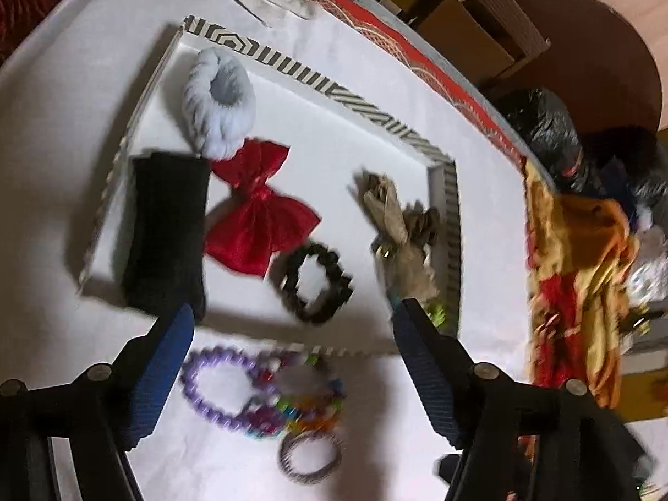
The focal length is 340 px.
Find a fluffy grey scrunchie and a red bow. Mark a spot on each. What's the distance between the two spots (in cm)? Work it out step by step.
Fluffy grey scrunchie: at (219, 92), depth: about 22.2 cm
Red bow: at (268, 224), depth: about 23.9 cm
Difference in the image plane: about 9.8 cm
Depth difference = 23.9 - 22.2 = 1.7 cm
Straight-line distance = sqrt(difference in the image plane^2 + depth difference^2) = sqrt(9.8^2 + 1.7^2) = 9.9 cm
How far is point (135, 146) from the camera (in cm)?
22.1
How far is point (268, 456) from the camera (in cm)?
21.2
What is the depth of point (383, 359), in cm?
29.1
